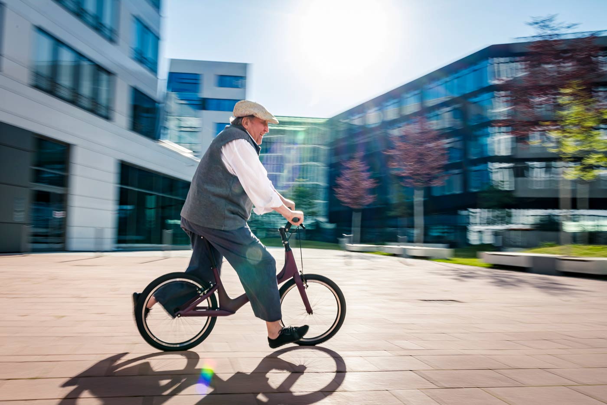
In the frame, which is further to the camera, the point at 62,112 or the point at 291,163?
the point at 291,163

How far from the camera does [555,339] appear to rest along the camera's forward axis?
4555 mm

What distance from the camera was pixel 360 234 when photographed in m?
47.1

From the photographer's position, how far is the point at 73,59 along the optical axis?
716 inches

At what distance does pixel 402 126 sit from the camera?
38.5 meters

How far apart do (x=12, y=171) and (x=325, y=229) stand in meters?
40.7

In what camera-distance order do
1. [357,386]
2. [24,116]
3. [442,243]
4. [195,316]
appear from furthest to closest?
[442,243], [24,116], [195,316], [357,386]

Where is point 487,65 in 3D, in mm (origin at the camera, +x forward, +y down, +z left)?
(36156, -9880, -13293)

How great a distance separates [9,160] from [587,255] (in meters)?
17.8

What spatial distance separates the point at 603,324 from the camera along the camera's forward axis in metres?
5.51

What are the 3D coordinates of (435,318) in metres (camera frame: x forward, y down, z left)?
(5.70, 1.31, -1.50)

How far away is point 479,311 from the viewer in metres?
6.35

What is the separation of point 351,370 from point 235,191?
1.45 m

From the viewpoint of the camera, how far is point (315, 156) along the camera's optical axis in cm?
5631

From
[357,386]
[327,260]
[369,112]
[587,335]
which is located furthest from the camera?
[369,112]

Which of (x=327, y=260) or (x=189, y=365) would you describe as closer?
(x=189, y=365)

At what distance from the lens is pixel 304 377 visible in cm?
312

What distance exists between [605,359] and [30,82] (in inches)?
667

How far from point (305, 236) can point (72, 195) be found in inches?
1388

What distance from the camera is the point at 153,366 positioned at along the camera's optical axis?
3281 millimetres

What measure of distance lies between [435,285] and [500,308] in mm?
3125

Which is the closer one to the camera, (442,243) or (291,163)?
(442,243)

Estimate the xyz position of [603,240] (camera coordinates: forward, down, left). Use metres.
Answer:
(26.55, 2.03, -15.92)
